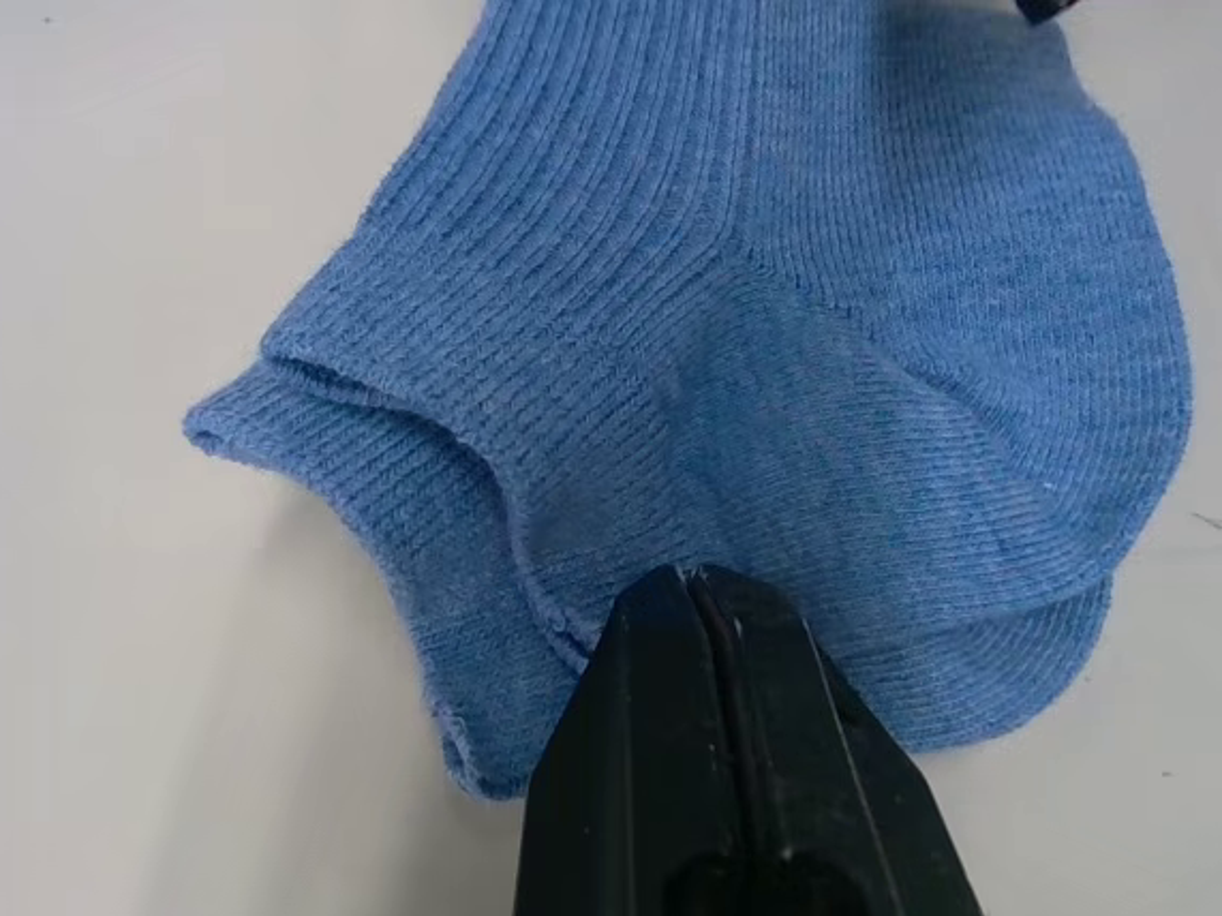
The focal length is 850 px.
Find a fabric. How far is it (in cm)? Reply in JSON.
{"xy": [777, 289], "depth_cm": 10.8}
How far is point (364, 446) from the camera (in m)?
0.079
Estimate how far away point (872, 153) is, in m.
0.117
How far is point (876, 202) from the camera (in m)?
0.114
